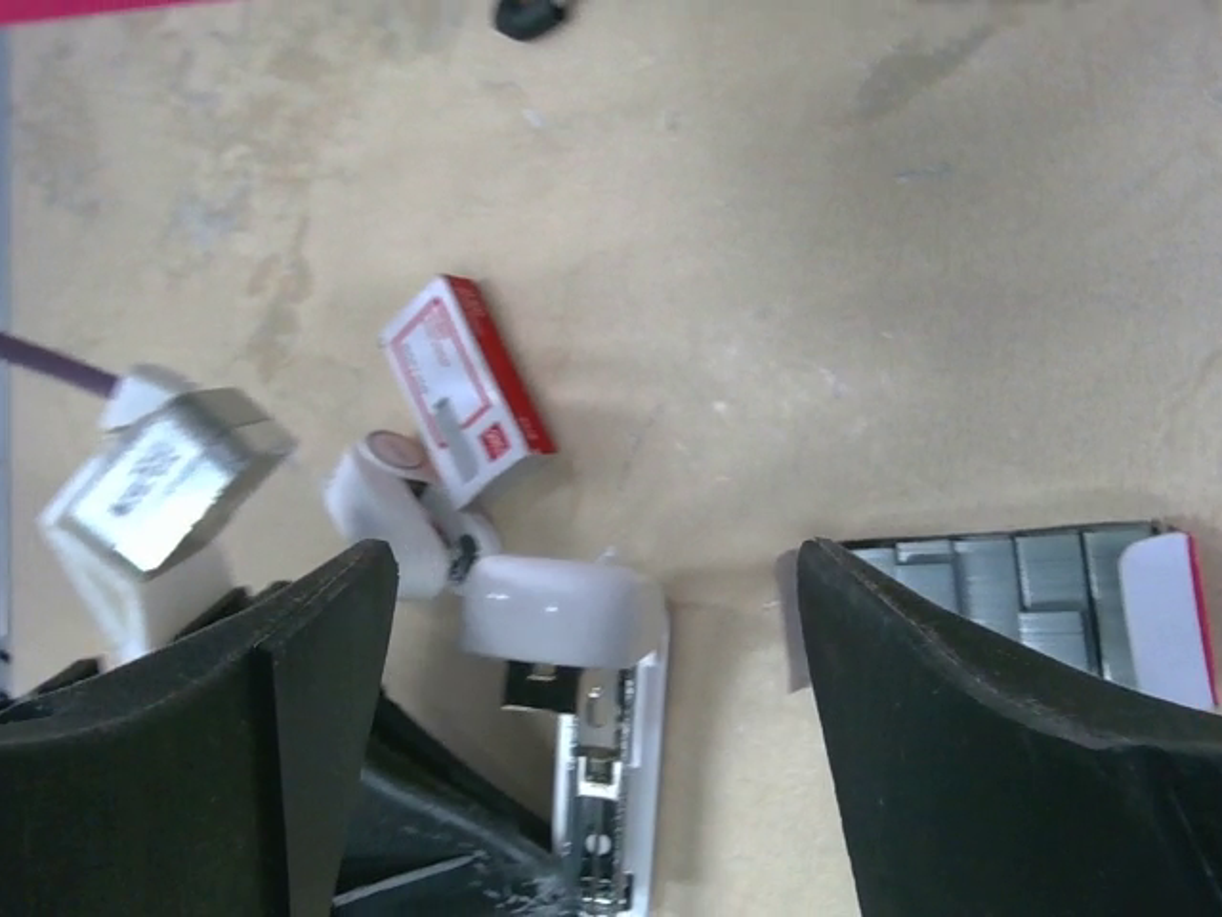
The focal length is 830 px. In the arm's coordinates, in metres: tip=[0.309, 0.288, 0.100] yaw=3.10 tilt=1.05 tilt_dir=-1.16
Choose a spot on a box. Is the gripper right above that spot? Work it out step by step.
Box: at (484, 430)
Spot straight below the gripper: (796, 531)
Error right in the image ≈ -0.095 m
Error up in the image ≈ 0.029 m
Image right, in the arm's axes = (cos(yaw), sin(yaw)) = (cos(3.10), sin(3.10)) = (-0.999, 0.042)
Image up, in the arm's axes = (-sin(yaw), cos(yaw)) = (-0.042, -0.999)
Move = error right * image right + error up * image up = -0.095 * (-0.999, 0.042) + 0.029 * (-0.042, -0.999) = (0.094, -0.033) m
New position = tip + move = (0.309, 0.288) + (0.094, -0.033) = (0.403, 0.255) m
Distance to move = sqrt(0.094^2 + (-0.033)^2) = 0.100 m
Lined up (within 0.02 m)? 0.100 >= 0.02, so no
